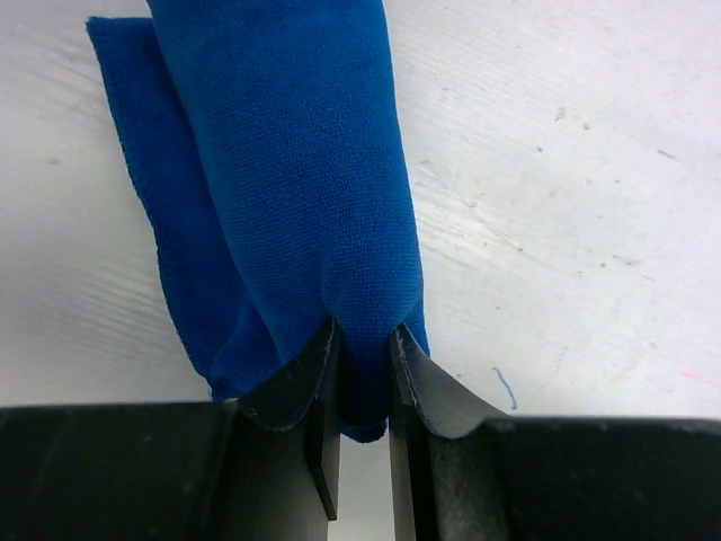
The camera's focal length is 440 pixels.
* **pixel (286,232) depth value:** 14.6cm
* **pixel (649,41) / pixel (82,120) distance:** 26.3cm
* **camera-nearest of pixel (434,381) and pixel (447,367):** pixel (434,381)
